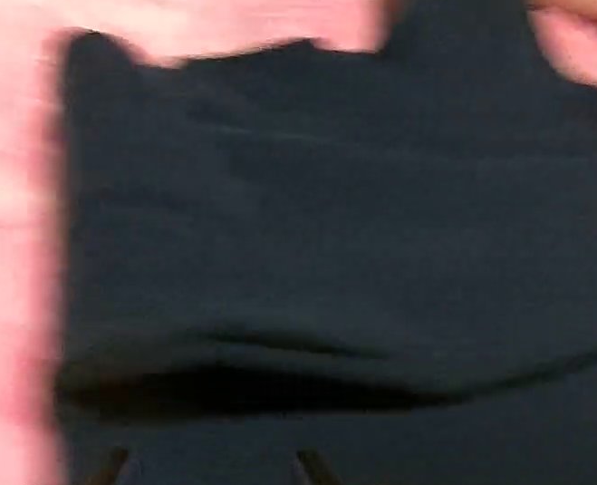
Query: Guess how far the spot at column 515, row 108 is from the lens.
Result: 368 mm
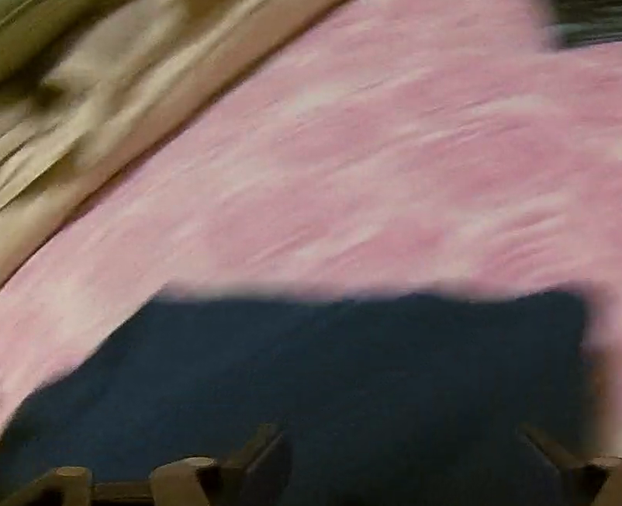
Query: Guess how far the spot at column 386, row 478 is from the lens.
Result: 202 mm
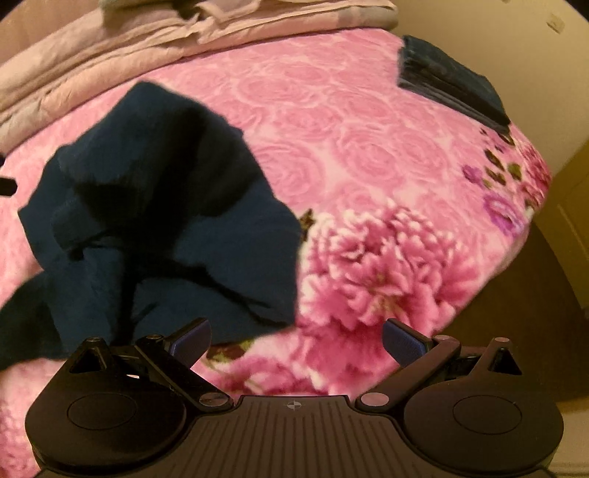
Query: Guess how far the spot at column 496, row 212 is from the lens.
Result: 368 mm
